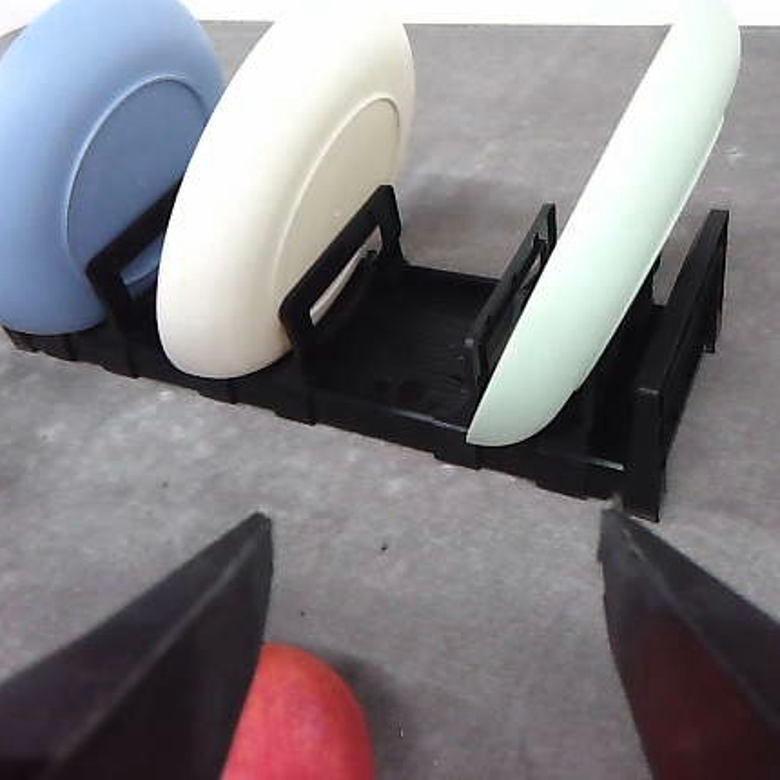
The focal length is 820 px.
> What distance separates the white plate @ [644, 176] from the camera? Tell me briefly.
Along the camera's viewing axis, the white plate @ [644, 176] is 24.4 cm out.
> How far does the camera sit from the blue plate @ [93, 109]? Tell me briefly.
The estimated depth of the blue plate @ [93, 109] from the camera is 39.3 cm.
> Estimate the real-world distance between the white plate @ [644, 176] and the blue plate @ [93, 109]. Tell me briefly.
The straight-line distance between the white plate @ [644, 176] and the blue plate @ [93, 109] is 27.7 cm.
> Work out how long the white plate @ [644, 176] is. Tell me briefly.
The longest visible dimension of the white plate @ [644, 176] is 16.6 cm.
